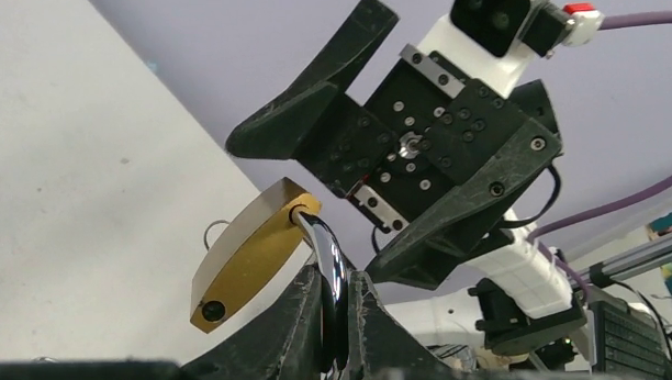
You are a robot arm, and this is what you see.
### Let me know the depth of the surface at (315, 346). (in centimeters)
10.0 centimeters

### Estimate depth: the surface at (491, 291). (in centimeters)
55.2 centimeters

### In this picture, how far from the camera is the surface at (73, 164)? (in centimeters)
64.6 centimeters

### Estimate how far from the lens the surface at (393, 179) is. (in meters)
0.277 meters

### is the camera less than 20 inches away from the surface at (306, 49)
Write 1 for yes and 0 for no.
0

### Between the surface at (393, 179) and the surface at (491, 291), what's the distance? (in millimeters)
338 millimeters

